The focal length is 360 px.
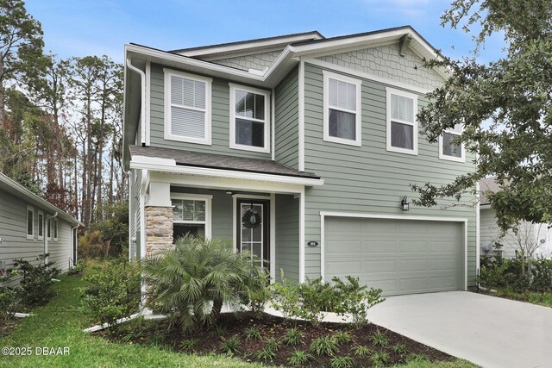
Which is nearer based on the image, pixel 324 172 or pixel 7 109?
pixel 324 172

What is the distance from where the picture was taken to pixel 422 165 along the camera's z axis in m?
9.56

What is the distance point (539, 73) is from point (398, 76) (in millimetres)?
5236

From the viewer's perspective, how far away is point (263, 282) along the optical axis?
5.75m

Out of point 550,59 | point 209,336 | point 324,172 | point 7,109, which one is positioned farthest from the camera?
point 7,109

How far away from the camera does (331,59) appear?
8.48 metres

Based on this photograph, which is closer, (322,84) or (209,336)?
(209,336)

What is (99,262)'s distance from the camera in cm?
1797

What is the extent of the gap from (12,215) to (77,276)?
6.54m

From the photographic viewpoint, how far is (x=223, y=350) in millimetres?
4770

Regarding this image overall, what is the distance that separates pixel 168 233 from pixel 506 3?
659 cm

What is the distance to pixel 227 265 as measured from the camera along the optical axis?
217 inches

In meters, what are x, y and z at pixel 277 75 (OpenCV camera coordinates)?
(0.03, -2.68, 8.77)

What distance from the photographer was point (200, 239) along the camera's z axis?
614 cm

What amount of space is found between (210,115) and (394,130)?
4.75 m

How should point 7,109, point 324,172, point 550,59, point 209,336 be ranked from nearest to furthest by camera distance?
point 550,59 < point 209,336 < point 324,172 < point 7,109

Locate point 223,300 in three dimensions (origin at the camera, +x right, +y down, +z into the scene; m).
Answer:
(-0.76, 1.69, 5.17)

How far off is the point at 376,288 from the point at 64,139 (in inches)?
873

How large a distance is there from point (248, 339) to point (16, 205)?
8396 mm

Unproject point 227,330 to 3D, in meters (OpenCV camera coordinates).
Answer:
(-0.75, 2.26, 5.48)

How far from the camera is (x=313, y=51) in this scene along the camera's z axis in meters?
8.10

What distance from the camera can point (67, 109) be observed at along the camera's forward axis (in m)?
23.3

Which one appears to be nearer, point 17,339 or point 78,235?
point 17,339
